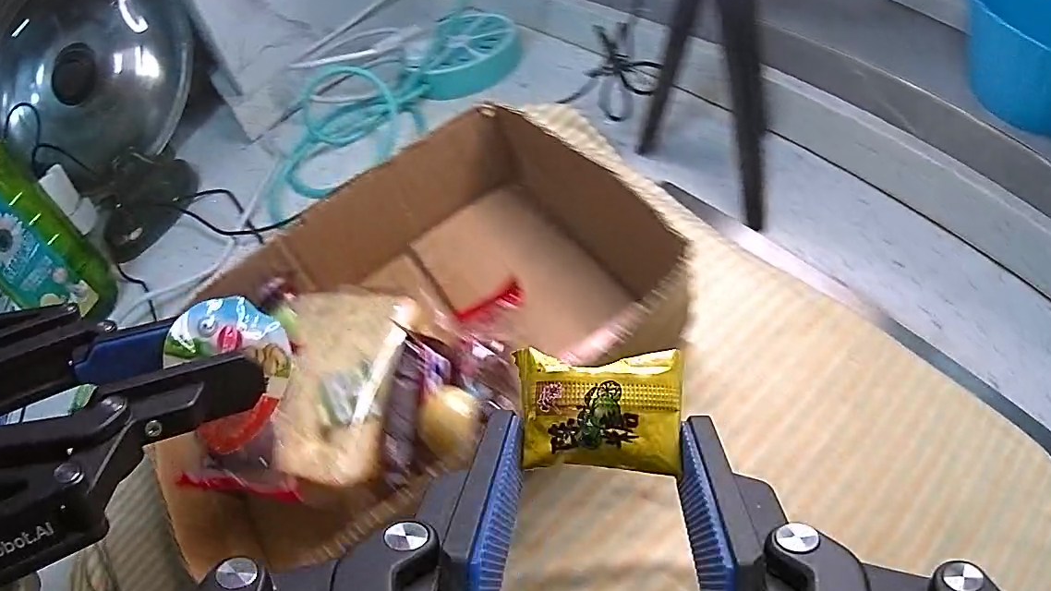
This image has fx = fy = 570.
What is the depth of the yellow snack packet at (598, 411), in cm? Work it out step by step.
Actual size ≈ 3.3 cm
Endpoints: (522, 411), (679, 412)
Size in pixels = √((679 - 522)² + (412 - 411)²) = 157 px
Distance = focal length · actual size / size in pixels = 570 · 3.3 / 157 = 12.0 cm
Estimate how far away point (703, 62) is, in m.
0.43
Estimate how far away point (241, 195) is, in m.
0.46
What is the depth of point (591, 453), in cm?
11.4
